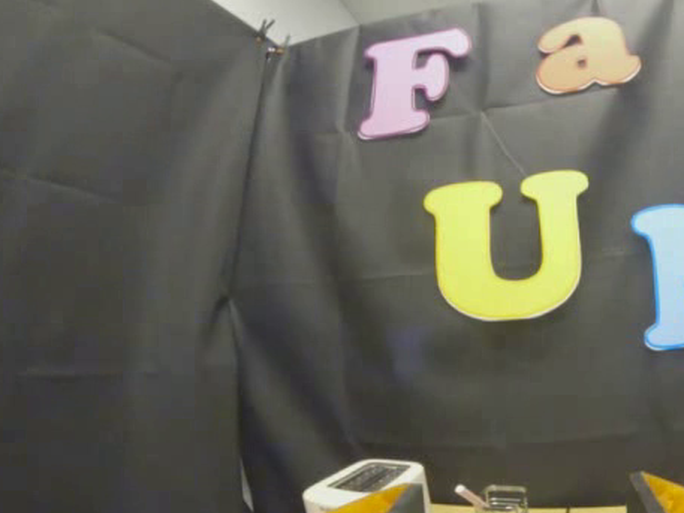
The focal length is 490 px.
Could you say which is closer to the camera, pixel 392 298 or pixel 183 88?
pixel 392 298

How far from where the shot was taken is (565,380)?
83.1 centimetres

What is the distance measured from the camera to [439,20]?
1215 millimetres

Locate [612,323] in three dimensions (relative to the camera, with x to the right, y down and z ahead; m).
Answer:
(0.511, 0.154, 0.803)

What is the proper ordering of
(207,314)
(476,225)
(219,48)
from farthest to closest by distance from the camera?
(219,48), (207,314), (476,225)

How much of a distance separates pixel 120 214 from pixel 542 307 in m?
0.939

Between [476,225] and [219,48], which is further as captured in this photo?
[219,48]

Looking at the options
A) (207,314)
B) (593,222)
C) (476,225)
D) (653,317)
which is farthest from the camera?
(207,314)

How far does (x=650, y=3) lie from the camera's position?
0.891m

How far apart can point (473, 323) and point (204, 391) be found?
0.649 m

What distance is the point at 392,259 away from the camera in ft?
3.447

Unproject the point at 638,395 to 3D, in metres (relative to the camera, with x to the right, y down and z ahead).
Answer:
(0.545, 0.318, 0.753)

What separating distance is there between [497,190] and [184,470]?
1.001 metres

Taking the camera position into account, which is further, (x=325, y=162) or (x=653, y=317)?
(x=325, y=162)

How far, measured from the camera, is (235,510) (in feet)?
3.288

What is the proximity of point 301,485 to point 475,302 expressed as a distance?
0.674m

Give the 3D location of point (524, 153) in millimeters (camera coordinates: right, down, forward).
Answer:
(389, -261, 968)

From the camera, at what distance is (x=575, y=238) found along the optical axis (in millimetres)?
859

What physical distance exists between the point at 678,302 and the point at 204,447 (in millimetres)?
1091

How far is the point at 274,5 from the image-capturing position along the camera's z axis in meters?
2.014

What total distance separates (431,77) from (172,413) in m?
1.106

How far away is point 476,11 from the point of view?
45.79 inches

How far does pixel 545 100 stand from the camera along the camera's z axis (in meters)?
0.976
